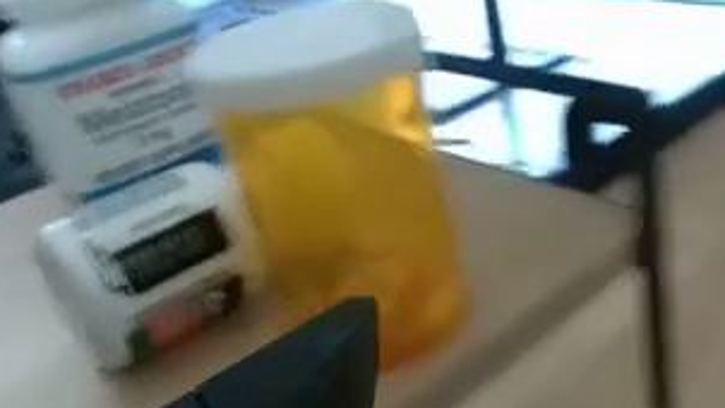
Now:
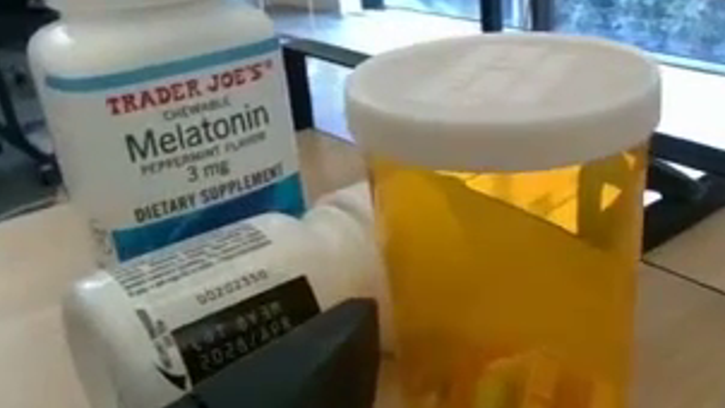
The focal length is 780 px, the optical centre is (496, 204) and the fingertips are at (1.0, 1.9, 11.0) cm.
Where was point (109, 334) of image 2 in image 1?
[65, 262]
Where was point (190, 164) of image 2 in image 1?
[138, 132]
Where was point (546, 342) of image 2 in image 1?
[388, 240]
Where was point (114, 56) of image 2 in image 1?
[58, 51]
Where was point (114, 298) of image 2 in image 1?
[67, 234]
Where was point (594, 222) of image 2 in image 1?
[397, 136]
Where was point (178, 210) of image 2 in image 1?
[133, 171]
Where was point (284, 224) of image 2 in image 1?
[200, 169]
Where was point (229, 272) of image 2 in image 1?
[155, 207]
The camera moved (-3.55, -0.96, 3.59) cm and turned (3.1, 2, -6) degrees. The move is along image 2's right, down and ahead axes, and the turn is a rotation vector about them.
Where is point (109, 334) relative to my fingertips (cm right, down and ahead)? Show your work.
Same point in image 1: (65, 262)
Lens distortion: small
With the camera's turn undone = (65, 262) rotated by (-3.1, -2, 6) degrees = (21, 258)
Shift in x = 21 - 109 = -88 px
Pixels from centre = 21 - 496 = -475 px
Depth = (focal length × move right - pixels from centre × move ahead) / shift = (780 × (-3.55) - (-475) × 3.59) / (-88) = (-2769 - (-1705.25)) / (-88) = -1063.75 / (-88) = 12.1 cm
Right of the camera = (x - centre x) × depth / focal length = (109 - 496) × 12.1 / 780 = -6.0 cm
Down from the camera = (y - centre y) × depth / focal length = (334 - 204) × 12.1 / 780 = 2.0 cm
Offset = (right, down, depth) - fingertips = (-6.0, 2.0, 12.1) - (1.0, 1.9, 11.0) = (-7.0, 0.1, 1.1) cm
Is that point where the fingertips would close? no
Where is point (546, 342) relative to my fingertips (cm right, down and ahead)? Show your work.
Same point in image 1: (388, 240)
Lens distortion: small
With the camera's turn undone = (388, 240) rotated by (-3.1, -2, 6) degrees = (354, 270)
Shift in x = 354 - 546 = -192 px
Pixels from centre = 354 - 496 = -142 px
Depth = (focal length × move right - pixels from centre × move ahead) / shift = (780 × (-3.55) - (-142) × 3.59) / (-192) = (-2769 - (-509.78)) / (-192) = -2259.22 / (-192) = 11.8 cm
Right of the camera = (x - centre x) × depth / focal length = (546 - 496) × 11.8 / 780 = 0.8 cm
Down from the camera = (y - centre y) × depth / focal length = (342 - 204) × 11.8 / 780 = 2.1 cm
Offset = (right, down, depth) - fingertips = (0.8, 2.1, 11.8) - (1.0, 1.9, 11.0) = (-0.2, 0.2, 0.8) cm
Is that point where the fingertips would close? maybe
